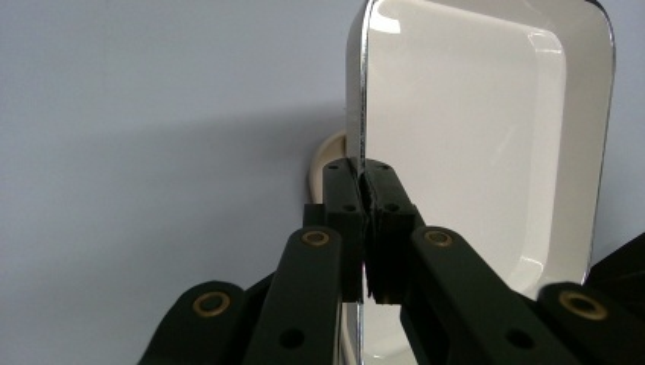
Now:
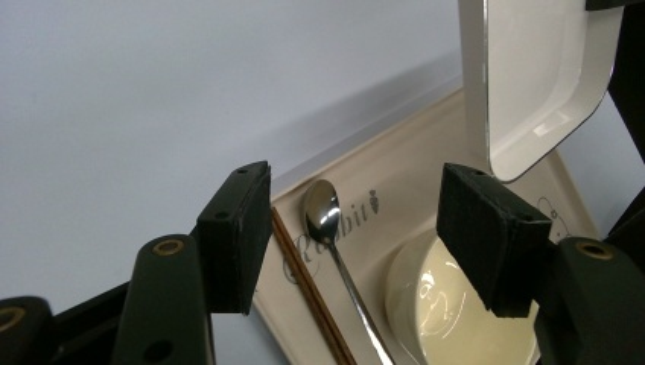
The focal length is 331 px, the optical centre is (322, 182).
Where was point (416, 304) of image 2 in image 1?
hidden
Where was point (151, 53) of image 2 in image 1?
out of view
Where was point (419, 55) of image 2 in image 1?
hidden
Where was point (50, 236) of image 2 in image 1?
[168, 91]
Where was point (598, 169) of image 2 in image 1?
[615, 203]
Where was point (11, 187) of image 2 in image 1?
[146, 32]
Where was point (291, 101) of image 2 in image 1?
hidden
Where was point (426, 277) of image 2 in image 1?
hidden
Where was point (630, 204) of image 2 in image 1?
[627, 242]
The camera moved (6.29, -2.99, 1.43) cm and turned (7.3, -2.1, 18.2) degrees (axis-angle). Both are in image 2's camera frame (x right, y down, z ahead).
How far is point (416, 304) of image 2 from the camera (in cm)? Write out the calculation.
In image 1: hidden, so can't triangulate
Estimated depth ≈ 20.5 cm
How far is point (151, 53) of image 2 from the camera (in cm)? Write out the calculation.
In image 1: out of view, so can't triangulate
Estimated depth ≈ 22.7 cm
